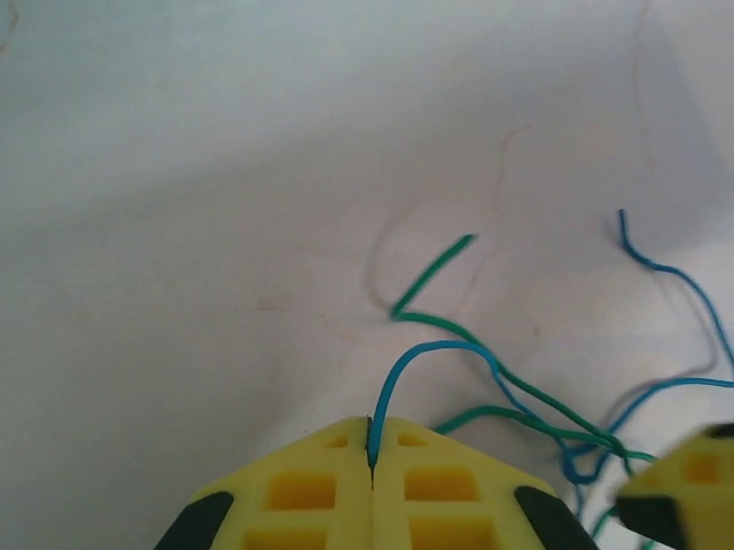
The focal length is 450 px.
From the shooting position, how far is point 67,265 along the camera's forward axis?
109mm

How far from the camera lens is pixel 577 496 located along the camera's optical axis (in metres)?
0.171

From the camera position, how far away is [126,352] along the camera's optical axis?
0.112m

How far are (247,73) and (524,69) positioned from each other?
128 millimetres

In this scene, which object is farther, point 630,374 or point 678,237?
point 678,237

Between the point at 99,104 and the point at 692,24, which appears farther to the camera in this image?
the point at 692,24

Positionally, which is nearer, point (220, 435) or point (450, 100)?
point (220, 435)

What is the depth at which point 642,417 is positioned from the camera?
19.6 cm

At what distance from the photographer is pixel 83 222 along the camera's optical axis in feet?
0.368

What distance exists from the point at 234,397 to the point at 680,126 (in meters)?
0.280

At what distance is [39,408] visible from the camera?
0.334 feet

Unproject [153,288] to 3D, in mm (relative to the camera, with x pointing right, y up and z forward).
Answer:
(-56, -4, 117)

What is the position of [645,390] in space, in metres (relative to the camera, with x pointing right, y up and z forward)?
(0.125, -0.052, 0.201)

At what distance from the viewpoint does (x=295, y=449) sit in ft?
0.254

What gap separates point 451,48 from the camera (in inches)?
7.18

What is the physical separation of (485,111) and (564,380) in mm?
114

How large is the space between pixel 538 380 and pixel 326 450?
121 millimetres

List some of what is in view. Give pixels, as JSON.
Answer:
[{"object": "blue cable", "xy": [453, 347]}, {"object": "green cable", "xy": [426, 277]}]
